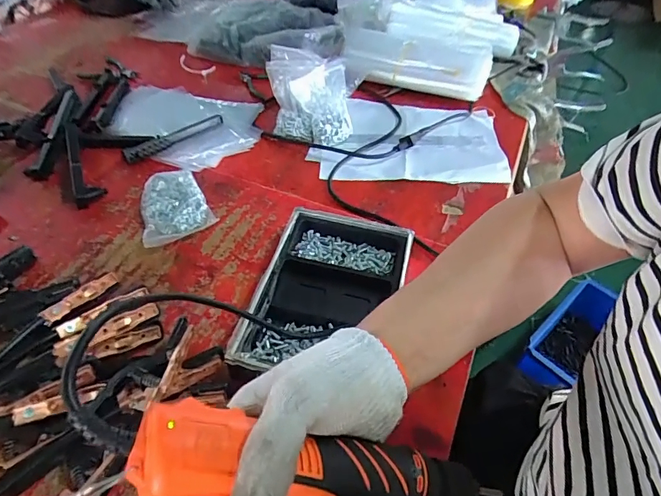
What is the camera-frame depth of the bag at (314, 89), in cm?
73.3
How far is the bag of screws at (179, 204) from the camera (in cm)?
59.3
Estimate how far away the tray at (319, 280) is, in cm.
49.5
